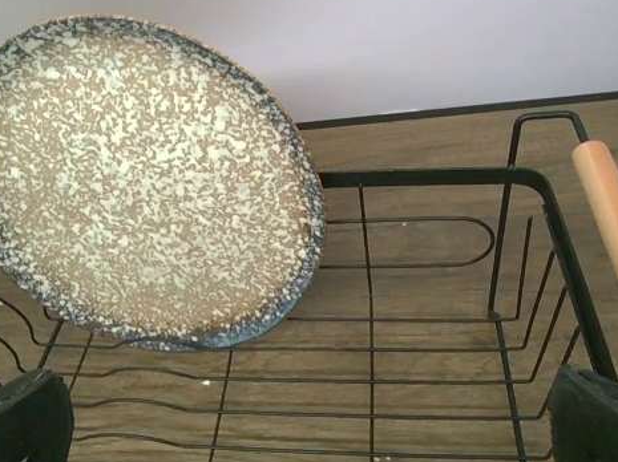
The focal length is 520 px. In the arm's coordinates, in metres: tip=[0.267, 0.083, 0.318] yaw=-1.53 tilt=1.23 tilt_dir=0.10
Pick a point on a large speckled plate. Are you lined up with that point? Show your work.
Large speckled plate: pixel (138, 185)
Where the gripper would land if lowered straight down: below the image
Offset right in the image ≈ -0.145 m
Offset up in the image ≈ 0.234 m
Image right, in the arm's axes = (cos(yaw), sin(yaw)) = (cos(-1.53), sin(-1.53)) = (0.041, -0.999)
Image up, in the arm's axes = (-sin(yaw), cos(yaw)) = (0.999, 0.041)
Move = offset right × image right + offset up × image up = -0.145 × (0.041, -0.999) + 0.234 × (0.999, 0.041) = (0.228, 0.154) m
New position = tip + move = (0.267, 0.083) + (0.228, 0.154) = (0.495, 0.237) m
Distance to move = √(0.228² + 0.154²) = 0.275 m
Lined up (within 0.02 m)? 0.275 ≥ 0.02, so no
